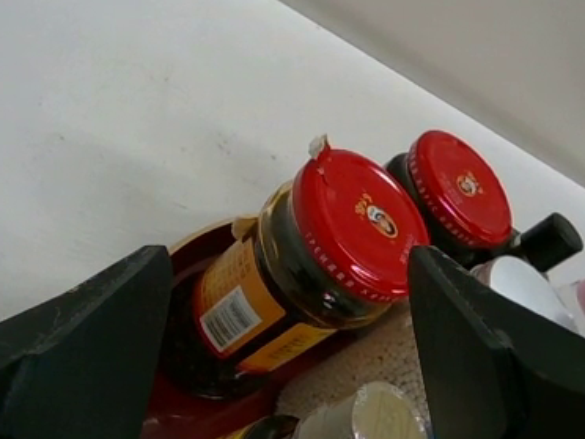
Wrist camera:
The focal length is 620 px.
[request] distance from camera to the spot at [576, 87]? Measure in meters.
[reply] Estimated at 0.696 meters.
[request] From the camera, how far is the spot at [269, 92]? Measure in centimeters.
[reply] Depth: 48.3 centimeters.
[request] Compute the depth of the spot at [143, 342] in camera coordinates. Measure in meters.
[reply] Somewhere near 0.130 meters.
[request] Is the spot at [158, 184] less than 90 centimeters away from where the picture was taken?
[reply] yes
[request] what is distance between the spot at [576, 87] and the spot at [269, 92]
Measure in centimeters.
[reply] That's roughly 41.1 centimeters.
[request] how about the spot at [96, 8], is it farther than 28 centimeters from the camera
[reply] yes
